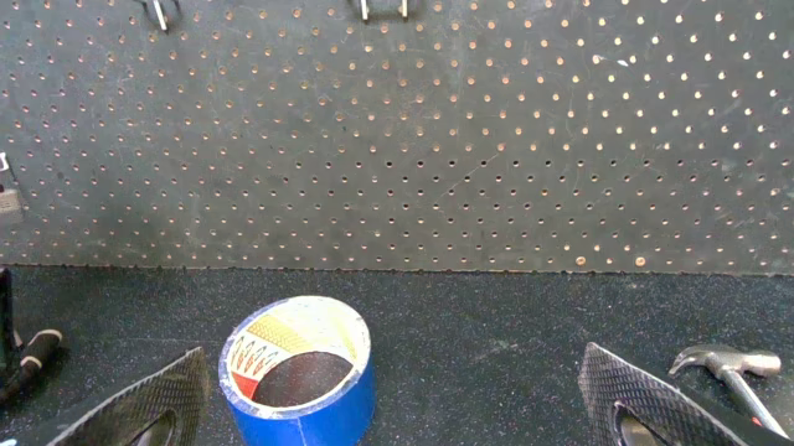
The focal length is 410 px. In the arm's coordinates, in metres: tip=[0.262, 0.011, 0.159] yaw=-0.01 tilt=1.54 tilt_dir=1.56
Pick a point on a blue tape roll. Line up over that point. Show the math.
Blue tape roll: pixel (298, 371)
Going straight down, the gripper lands: below the image
Error right in the image ≈ -0.076 m
Error up in the image ≈ 0.125 m
Image right, in the arm's axes = (cos(yaw), sin(yaw)) = (cos(-0.01), sin(-0.01)) = (1.000, -0.010)
Image up, in the arm's axes = (-sin(yaw), cos(yaw)) = (0.010, 1.000)
Move = error right × image right + error up × image up = -0.076 × (1.000, -0.010) + 0.125 × (0.010, 1.000) = (-0.075, 0.126) m
New position = tip + move = (0.262, 0.011) + (-0.075, 0.126) = (0.187, 0.137) m
Distance to move = √((-0.075)² + 0.126²) = 0.147 m
Lined up before moving (within 0.02 m)? 0.147 ≥ 0.02, so no
